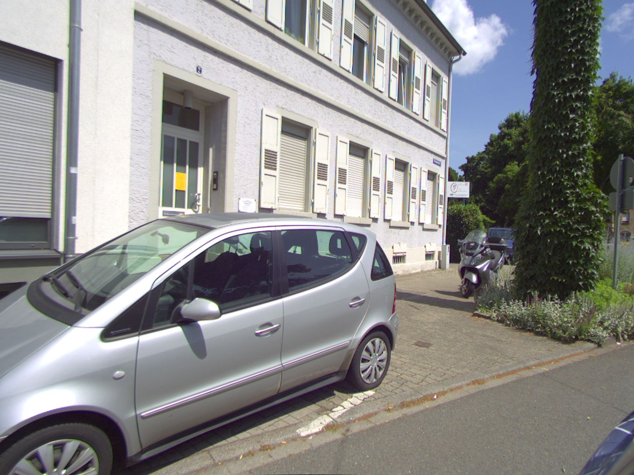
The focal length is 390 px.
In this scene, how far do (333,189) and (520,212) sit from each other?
4146 millimetres

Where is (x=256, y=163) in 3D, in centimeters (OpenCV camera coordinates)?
(-117, -138, 762)

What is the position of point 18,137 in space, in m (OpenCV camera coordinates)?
(-3.64, -1.17, 4.72)

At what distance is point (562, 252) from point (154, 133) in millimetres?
6768

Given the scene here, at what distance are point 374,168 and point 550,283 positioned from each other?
568cm

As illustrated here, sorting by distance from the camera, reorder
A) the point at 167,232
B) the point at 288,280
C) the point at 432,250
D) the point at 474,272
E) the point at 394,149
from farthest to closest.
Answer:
the point at 432,250
the point at 394,149
the point at 474,272
the point at 288,280
the point at 167,232

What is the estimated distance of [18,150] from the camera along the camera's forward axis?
4.72 m

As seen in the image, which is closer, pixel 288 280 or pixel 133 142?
pixel 288 280

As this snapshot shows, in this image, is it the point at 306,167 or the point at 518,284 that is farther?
the point at 306,167

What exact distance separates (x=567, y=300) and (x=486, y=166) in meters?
55.3

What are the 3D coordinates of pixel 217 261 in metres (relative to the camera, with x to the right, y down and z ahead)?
(-1.00, 0.24, 3.96)

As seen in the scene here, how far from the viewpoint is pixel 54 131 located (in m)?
5.00

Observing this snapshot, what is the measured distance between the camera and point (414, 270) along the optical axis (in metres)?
13.3

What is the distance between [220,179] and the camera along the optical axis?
714 centimetres

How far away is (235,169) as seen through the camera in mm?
7183

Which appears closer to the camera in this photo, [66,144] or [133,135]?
[66,144]

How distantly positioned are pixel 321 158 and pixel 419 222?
589cm

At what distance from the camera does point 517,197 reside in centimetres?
722

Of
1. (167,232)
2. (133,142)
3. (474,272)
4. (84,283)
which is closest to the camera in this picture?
(84,283)

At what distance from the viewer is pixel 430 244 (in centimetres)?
1446

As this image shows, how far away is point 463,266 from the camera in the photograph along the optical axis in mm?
8989

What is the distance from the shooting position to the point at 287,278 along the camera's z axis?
444 centimetres

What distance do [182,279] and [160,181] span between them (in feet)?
10.7
